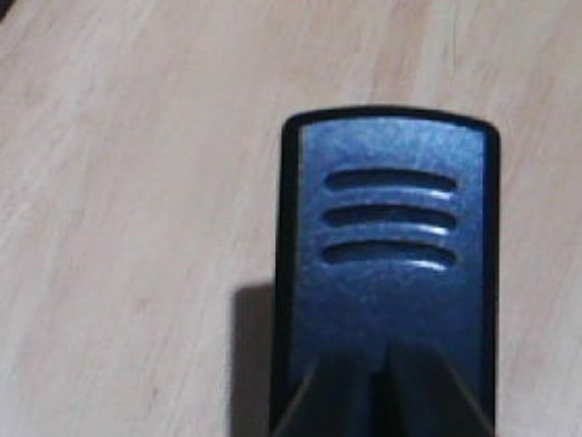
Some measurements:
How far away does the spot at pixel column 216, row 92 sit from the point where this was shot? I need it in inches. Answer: 10.2
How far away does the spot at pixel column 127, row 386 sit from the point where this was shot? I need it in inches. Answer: 8.9
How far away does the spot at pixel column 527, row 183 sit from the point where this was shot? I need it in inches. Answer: 9.6
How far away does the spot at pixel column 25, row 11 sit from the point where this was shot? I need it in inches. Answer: 10.8
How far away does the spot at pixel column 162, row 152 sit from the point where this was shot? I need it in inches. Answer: 9.9
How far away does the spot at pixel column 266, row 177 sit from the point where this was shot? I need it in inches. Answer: 9.7
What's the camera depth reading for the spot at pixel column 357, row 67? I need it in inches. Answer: 10.2
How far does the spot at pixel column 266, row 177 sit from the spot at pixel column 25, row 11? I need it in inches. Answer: 3.2
